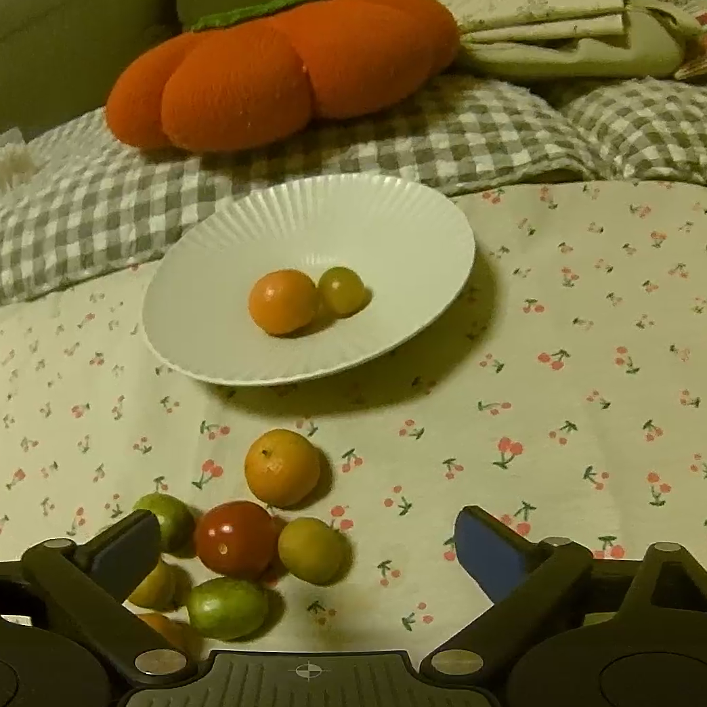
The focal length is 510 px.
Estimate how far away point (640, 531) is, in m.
0.180
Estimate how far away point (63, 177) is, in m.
0.475
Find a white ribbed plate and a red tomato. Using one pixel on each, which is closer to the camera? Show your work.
White ribbed plate: pixel (401, 235), depth ≈ 32.5 cm
Red tomato: pixel (236, 534), depth ≈ 20.4 cm
Compare the depths: 20.4 < 32.5
Closer: red tomato
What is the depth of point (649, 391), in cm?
22.2
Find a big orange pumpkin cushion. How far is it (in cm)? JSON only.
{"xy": [356, 51], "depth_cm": 32.8}
